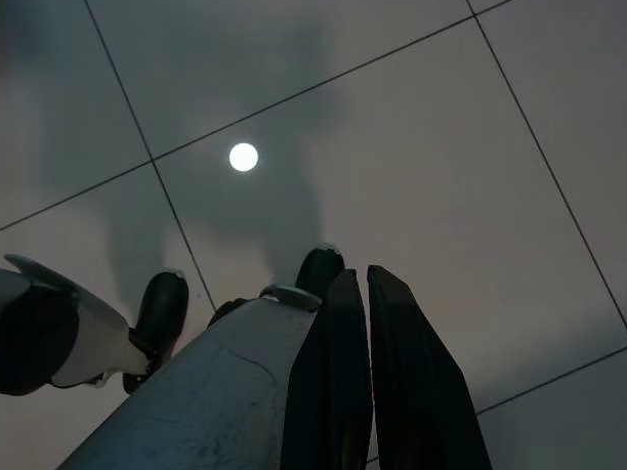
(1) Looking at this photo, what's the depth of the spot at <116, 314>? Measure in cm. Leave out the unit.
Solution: 46.7
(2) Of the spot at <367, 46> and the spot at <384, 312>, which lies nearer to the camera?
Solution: spot at <384, 312>
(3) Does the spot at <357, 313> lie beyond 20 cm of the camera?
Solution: nope
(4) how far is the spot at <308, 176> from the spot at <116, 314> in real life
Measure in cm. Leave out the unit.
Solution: 34.1
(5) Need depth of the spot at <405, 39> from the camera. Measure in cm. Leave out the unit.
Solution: 66.1
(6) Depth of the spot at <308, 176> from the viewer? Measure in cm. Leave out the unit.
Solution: 65.9
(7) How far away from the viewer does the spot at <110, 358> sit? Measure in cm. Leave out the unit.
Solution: 46.6
